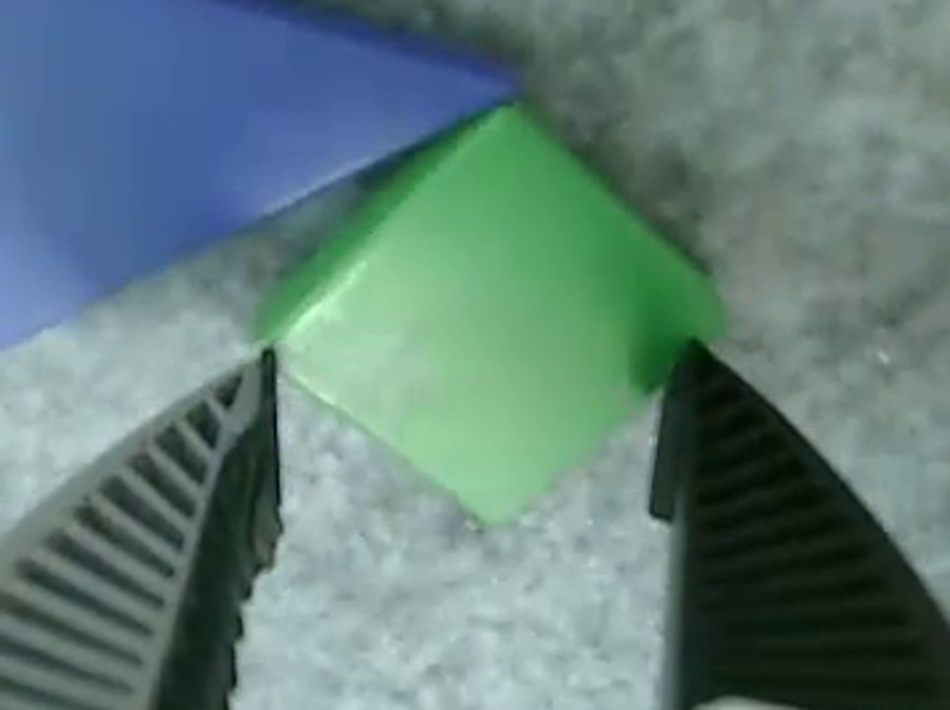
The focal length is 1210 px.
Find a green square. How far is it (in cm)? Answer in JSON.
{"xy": [493, 309], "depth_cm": 11.7}
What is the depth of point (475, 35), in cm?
11.6
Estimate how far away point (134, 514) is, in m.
0.098
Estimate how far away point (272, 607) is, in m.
0.144
